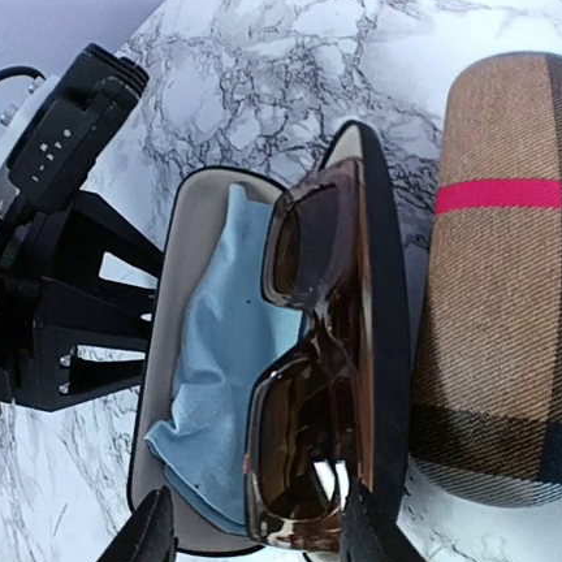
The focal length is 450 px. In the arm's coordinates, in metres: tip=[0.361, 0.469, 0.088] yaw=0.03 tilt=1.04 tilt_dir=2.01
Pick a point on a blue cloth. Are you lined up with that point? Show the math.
Blue cloth: at (234, 332)
Spot straight below the gripper: (323, 503)
Gap right in the image ~ -0.037 m
Gap up in the image ~ 0.064 m
Image right, in the arm's axes = (cos(yaw), sin(yaw)) = (cos(0.03), sin(0.03)) = (1.000, 0.030)
Image up, in the arm's axes = (-sin(yaw), cos(yaw)) = (-0.030, 1.000)
Move = gap right * image right + gap up * image up = -0.037 * (1.000, 0.030) + 0.064 * (-0.030, 1.000) = (-0.039, 0.063) m
Target = tip + move = (0.361, 0.469) + (-0.039, 0.063) = (0.322, 0.532) m
Distance to move = sqrt((-0.039)**2 + 0.063**2) = 0.074 m
Lined up (within 0.02 m)? 0.074 >= 0.02, so no
